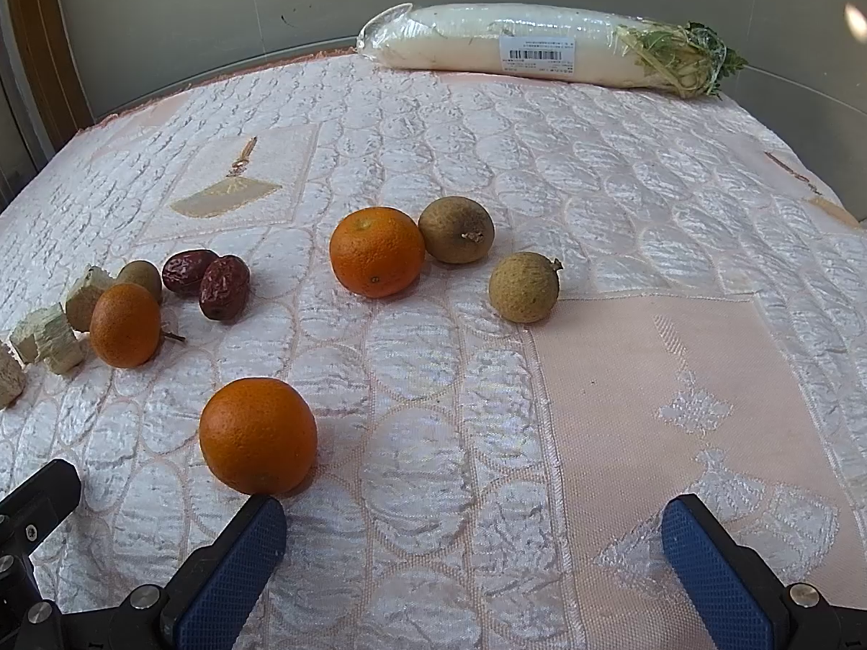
Prompt: Which of the round brown fruit near (x=522, y=284) or the orange near (x=378, y=245) does not have the other one to its right, from the camera's view? Format: JSON
Response: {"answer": "the round brown fruit"}

Prompt: Suppose the robot spins its wrist half a turn around the camera's viewing axis. Would the round brown fruit near (x=522, y=284) then appear left or right of the orange near (x=378, y=245)? Format: JSON
Response: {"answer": "left"}

